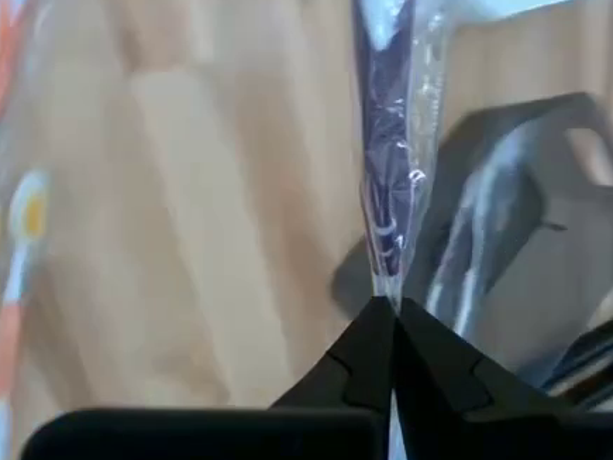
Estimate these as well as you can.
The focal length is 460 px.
The 3D distance between the spot at pixel (513, 30) and the wrapped dark toothbrush located at (386, 151) comes to 10.7 in.
The wrapped dark toothbrush located at (386, 151) has a depth from the camera of 4.3 in.
The camera is separated from the spot at pixel (162, 291) by 10.5 in.
The distance from the camera to the spot at pixel (278, 55) is 10.3 in.
The spot at pixel (35, 335) and the spot at pixel (162, 291) are 2.5 in apart.
The distance from the camera to the spot at pixel (35, 335) comes out to 9.8 in.
Comparing how far the spot at pixel (42, 34) and the spot at pixel (513, 30) are from the camera, the farther is the spot at pixel (513, 30).
